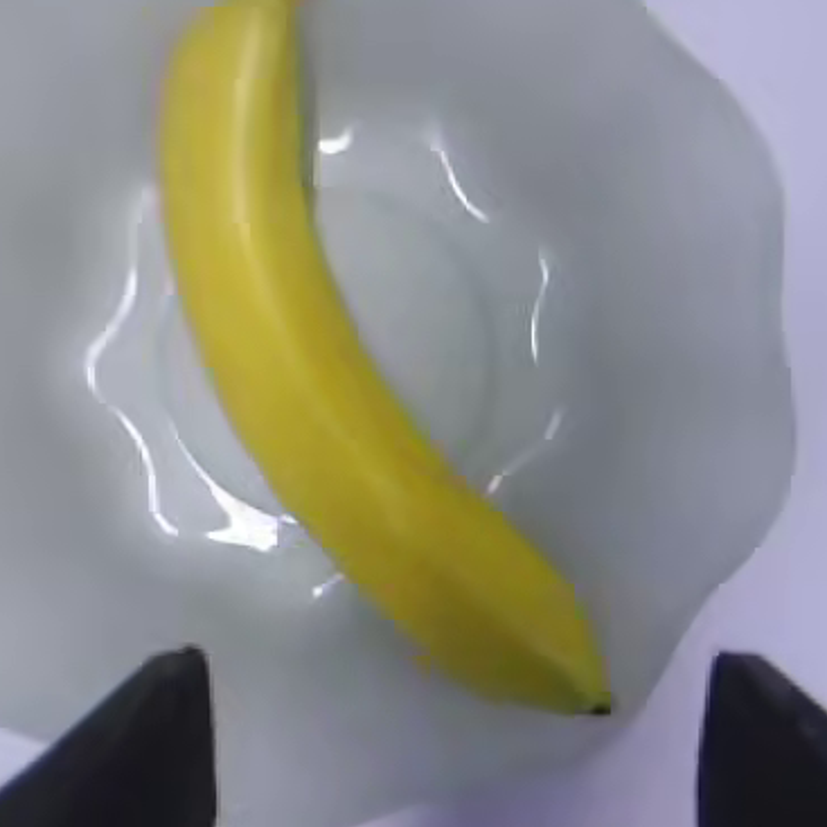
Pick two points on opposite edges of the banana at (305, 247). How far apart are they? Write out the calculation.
Physical size: about 16.0 cm
Edges: (215, 4), (469, 689)
Apparent size = sqrt((469 - 215)^2 + (689 - 4)^2) = 731 px
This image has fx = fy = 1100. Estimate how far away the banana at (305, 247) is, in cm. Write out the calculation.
Distance = focal length * physical size / apparent size = 1100 * 16.0 / 731 = 24.1 cm
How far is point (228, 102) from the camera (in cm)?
24.1
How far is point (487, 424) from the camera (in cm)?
28.8
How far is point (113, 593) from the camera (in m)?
0.274
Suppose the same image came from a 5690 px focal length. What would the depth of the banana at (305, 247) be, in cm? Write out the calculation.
Distance = focal length * physical size / apparent size = 5690 * 16.0 / 731 = 124.5 cm
